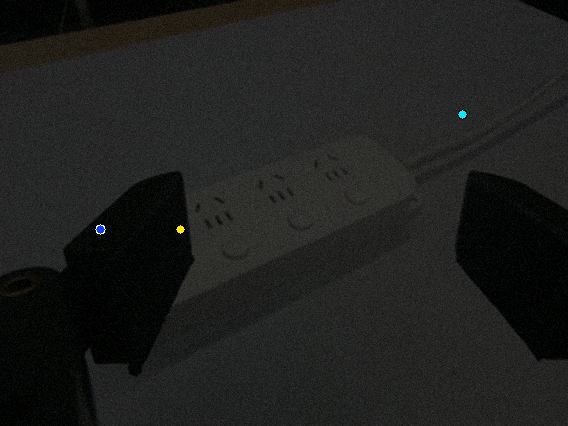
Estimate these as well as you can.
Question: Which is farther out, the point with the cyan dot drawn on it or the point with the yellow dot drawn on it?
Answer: the point with the cyan dot drawn on it

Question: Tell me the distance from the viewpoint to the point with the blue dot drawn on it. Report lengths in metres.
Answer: 0.077 metres

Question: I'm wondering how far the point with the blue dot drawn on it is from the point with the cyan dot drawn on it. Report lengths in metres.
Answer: 0.375 metres

